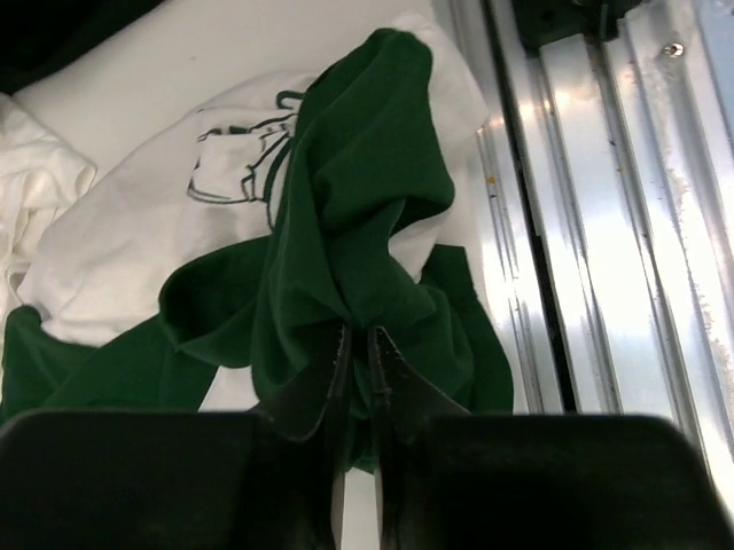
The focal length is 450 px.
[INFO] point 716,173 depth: 20.9 cm.
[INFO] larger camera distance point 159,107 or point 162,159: Point 159,107.
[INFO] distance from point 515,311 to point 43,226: 39.8 cm.
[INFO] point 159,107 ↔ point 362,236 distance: 28.5 cm.
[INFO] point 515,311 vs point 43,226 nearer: Point 515,311.
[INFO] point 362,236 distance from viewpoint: 15.6 cm.
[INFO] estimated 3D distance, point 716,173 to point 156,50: 39.5 cm.
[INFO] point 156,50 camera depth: 36.1 cm.
